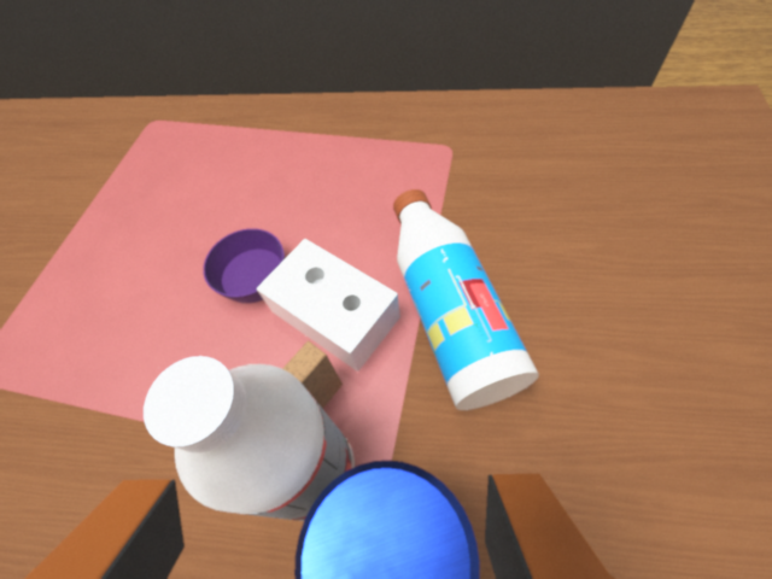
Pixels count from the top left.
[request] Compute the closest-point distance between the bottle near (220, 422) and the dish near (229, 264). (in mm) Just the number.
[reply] 105
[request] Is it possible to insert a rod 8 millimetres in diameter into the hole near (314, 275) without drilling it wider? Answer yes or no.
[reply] Yes.
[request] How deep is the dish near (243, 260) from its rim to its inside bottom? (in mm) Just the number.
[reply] 21
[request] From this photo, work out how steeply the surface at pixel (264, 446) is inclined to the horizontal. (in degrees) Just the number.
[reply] 62
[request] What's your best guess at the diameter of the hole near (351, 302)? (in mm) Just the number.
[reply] 14
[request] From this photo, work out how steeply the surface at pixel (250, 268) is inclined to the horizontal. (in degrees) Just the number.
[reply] 0
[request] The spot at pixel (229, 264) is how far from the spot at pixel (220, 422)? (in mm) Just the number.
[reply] 264
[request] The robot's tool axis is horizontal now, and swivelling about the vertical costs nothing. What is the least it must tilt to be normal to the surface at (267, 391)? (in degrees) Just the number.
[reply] 28
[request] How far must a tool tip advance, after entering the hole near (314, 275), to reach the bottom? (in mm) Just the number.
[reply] 19
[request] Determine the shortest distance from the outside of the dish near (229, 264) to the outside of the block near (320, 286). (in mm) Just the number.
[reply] 5
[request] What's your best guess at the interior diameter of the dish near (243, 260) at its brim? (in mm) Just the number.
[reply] 65
